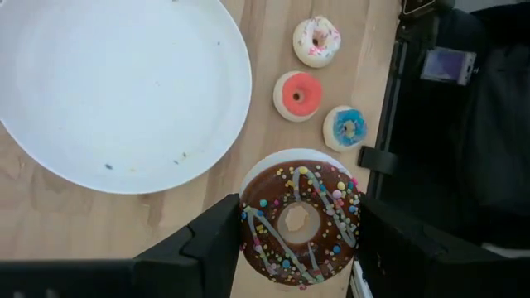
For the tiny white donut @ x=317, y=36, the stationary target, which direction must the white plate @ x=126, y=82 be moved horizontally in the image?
right
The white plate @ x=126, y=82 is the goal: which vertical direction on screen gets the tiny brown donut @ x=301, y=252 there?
up
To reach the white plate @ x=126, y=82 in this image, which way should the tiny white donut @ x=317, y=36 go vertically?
down
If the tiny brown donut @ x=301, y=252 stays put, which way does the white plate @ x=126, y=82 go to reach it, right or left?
right
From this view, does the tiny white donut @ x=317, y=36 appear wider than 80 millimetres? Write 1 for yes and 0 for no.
0
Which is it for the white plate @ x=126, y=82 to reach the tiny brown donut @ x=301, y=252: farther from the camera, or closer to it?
closer
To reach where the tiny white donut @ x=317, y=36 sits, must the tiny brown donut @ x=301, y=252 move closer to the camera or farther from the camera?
farther
